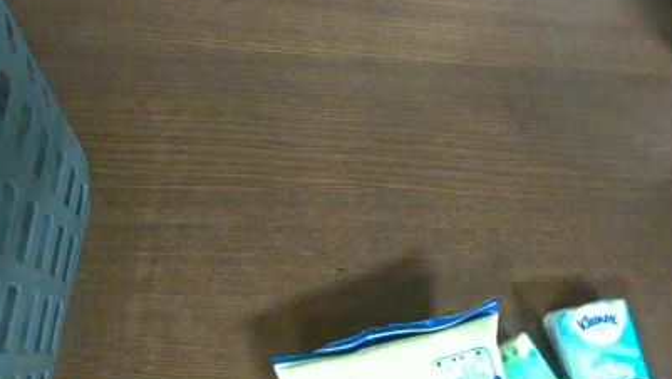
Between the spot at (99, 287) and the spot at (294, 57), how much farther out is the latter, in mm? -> 62 millimetres
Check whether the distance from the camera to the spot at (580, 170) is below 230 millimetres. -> No
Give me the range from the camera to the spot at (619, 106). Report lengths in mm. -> 417 millimetres
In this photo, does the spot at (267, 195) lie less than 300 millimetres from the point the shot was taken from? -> No
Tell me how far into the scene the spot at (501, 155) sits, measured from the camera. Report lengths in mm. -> 397 millimetres
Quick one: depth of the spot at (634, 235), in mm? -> 384 millimetres
